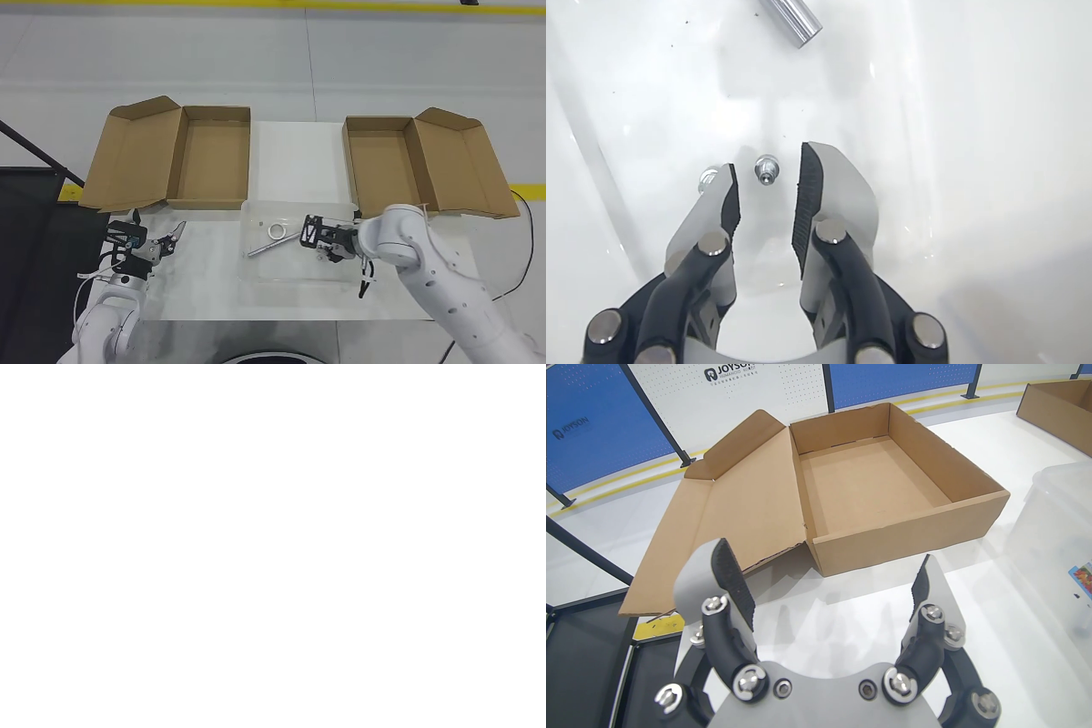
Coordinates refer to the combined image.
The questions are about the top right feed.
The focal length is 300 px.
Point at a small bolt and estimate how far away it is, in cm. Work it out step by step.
Location: (764, 169)
Edge pixels: (762, 156), (772, 184)
Size in the image = √((772 - 762)² + (184 - 156)²) = 30 px
Physical size ≈ 1.6 cm
Distance = focal length · physical size / size in the image = 300 · 1.6 / 30 = 16.0 cm
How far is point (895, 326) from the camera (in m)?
0.070
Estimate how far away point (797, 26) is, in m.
0.137
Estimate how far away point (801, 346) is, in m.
0.185
